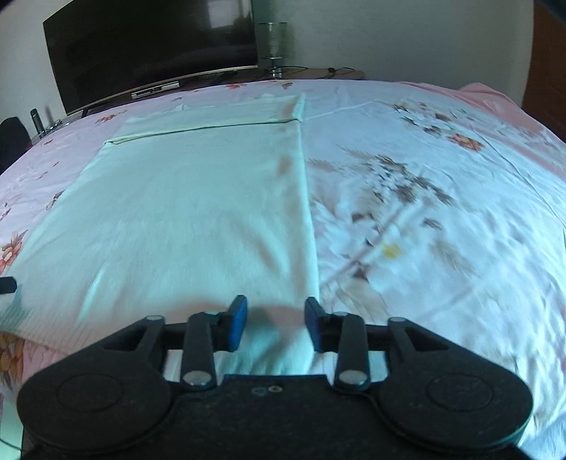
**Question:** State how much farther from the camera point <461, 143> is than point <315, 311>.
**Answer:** roughly 9.5 inches

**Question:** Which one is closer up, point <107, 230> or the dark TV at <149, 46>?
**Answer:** point <107, 230>

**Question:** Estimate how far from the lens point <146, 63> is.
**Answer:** roughly 37.3 inches

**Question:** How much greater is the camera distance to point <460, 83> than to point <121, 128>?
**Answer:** roughly 23.0 inches

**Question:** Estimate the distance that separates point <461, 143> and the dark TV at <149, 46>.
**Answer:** roughly 50.9 inches

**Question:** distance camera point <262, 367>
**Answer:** roughly 5.6 inches

